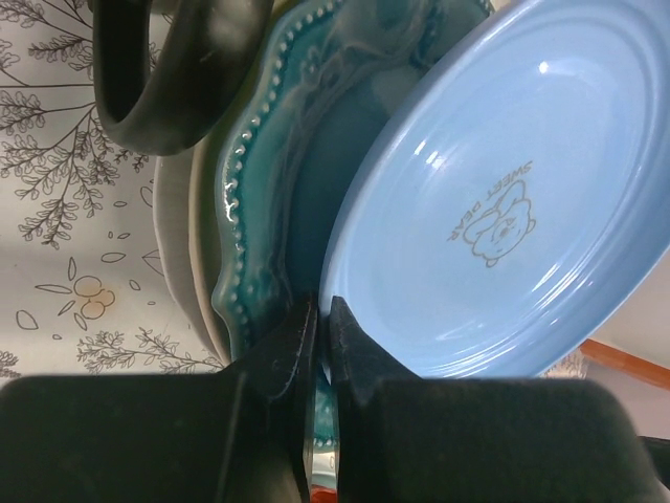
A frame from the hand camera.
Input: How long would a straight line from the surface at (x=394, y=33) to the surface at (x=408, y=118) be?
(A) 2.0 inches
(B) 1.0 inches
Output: A
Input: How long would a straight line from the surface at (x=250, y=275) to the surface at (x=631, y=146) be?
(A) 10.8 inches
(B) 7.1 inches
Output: B
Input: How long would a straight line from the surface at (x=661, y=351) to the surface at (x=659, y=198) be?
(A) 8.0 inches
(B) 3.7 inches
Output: B
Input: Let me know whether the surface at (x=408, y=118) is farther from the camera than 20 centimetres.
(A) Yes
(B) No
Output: B
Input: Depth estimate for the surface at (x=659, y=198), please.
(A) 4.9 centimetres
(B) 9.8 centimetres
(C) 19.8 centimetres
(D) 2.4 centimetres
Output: C
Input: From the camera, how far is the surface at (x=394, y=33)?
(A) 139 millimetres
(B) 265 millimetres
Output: A
